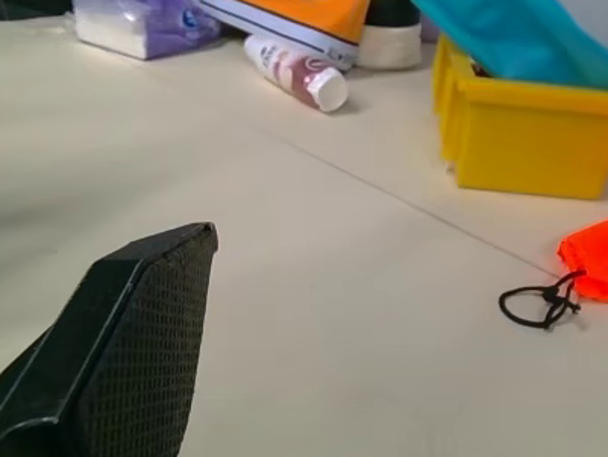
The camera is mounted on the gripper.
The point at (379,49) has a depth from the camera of 59 cm.
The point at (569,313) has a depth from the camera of 28 cm.
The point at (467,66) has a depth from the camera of 39 cm.
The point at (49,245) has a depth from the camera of 32 cm.
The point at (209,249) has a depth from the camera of 10 cm.
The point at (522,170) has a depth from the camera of 38 cm.
